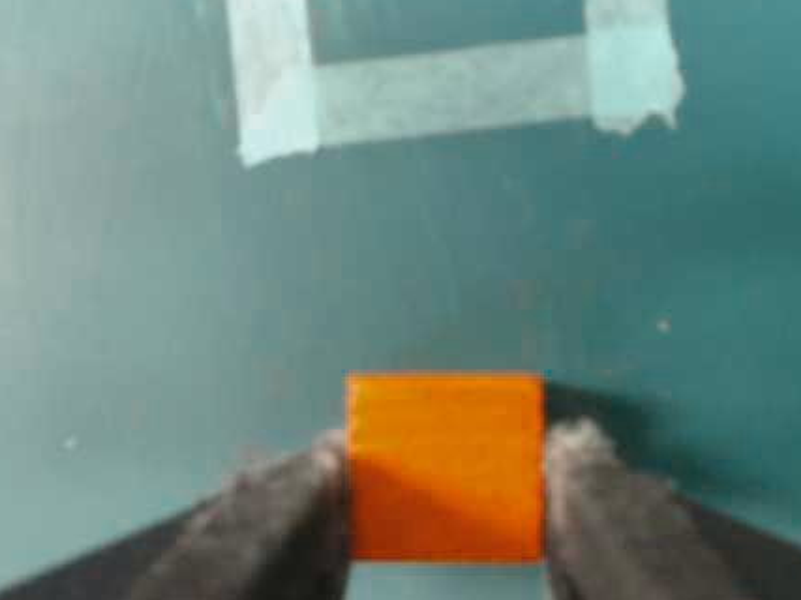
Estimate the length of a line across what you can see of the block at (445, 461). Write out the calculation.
Physical size ≈ 2.4 cm
Edges: (445, 375), (445, 563)
Apparent size = 563 − 375 = 188 px
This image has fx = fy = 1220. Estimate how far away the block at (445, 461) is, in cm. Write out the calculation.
Depth = focal length × physical size ÷ apparent size = 1220 × 2.4 ÷ 188 = 15.6 cm
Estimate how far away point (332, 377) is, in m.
0.18
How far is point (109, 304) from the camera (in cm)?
17.9
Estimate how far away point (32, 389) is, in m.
0.18
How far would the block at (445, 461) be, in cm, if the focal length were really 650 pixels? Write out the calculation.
Depth = focal length × physical size ÷ apparent size = 650 × 2.4 ÷ 188 = 8.3 cm
